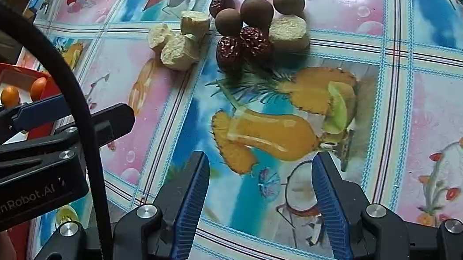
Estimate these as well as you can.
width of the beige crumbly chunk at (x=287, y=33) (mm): 26
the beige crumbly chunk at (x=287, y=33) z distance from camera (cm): 18
